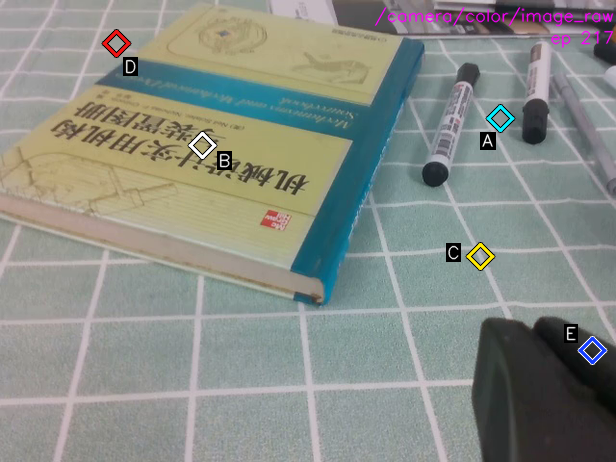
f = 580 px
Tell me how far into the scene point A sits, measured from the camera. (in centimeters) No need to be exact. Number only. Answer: 41
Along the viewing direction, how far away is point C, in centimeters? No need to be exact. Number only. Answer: 31
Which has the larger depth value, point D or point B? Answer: point D
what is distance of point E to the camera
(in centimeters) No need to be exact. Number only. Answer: 10
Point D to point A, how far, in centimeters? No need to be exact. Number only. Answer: 30
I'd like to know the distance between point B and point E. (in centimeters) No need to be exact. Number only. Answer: 27
